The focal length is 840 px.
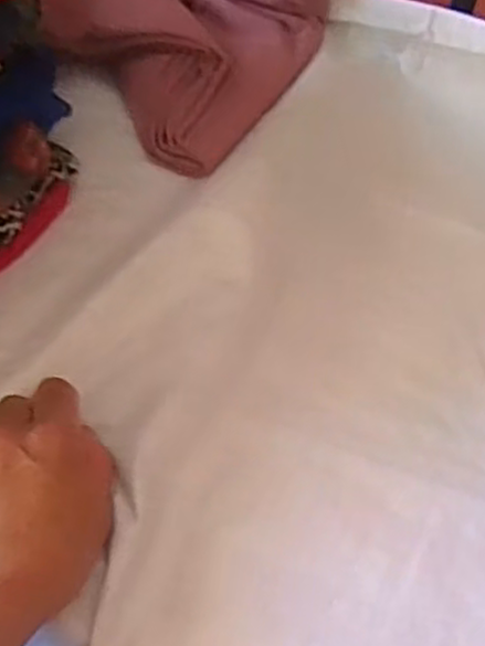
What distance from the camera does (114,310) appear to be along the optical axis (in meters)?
0.485

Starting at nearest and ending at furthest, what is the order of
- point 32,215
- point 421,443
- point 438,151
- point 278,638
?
point 278,638
point 421,443
point 32,215
point 438,151

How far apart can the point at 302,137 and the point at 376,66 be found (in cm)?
9.9

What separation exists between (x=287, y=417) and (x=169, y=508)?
0.082m

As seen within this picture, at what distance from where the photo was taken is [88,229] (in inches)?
20.42

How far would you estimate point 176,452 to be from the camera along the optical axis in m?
0.442

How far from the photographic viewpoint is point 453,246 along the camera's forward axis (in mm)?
527

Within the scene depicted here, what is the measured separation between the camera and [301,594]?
40.3 centimetres

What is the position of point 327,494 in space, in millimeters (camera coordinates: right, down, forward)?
(44, 89, 435)

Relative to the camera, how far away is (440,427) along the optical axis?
1.507 feet

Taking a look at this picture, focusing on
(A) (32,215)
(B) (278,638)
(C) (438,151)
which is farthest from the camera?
(C) (438,151)

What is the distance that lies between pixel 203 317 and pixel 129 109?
169mm

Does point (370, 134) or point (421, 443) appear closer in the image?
point (421, 443)

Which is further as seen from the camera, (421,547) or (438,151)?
(438,151)

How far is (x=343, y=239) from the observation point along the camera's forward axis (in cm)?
51.9

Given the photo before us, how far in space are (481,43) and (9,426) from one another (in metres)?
0.411

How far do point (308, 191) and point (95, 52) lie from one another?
0.593 ft

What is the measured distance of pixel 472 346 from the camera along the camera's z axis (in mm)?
488

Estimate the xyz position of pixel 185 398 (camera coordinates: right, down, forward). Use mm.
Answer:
(-31, 41, 459)

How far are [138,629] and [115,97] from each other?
0.351 meters

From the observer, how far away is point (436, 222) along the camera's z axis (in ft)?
1.756

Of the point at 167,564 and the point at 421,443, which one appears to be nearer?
the point at 167,564

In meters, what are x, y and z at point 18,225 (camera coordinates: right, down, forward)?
(-0.135, -0.058, 0.508)
